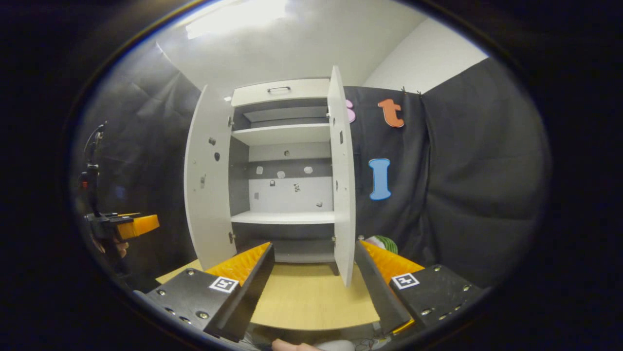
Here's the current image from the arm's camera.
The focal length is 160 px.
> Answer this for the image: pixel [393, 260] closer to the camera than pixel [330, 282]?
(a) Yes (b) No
a
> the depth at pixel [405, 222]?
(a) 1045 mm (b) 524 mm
a
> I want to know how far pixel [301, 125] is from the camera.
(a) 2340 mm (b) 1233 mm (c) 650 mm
c
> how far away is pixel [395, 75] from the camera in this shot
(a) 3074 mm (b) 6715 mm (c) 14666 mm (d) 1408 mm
d
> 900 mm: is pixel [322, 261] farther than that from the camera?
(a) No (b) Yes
a
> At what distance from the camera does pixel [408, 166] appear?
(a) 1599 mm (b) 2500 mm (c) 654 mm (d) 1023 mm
d
